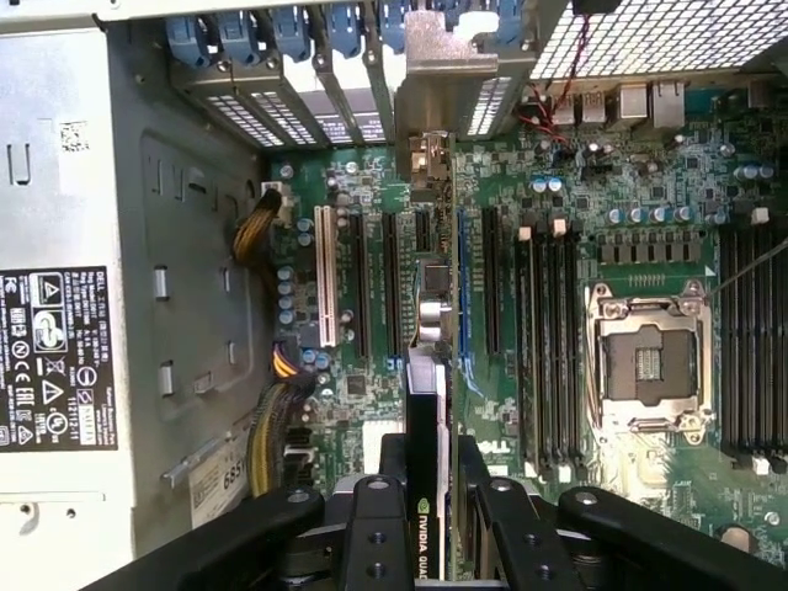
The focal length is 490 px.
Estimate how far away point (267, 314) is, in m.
0.305
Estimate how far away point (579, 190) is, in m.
0.295
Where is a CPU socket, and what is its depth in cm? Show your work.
Location: (649, 344)
Endpoints: (649, 297), (650, 432)
Apparent size = √((650 - 649)² + (432 - 297)²) = 135 px
Physical size ≈ 8.3 cm
Depth = focal length · physical size / apparent size = 490 · 8.3 / 135 = 30.1 cm
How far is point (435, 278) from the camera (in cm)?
16.0
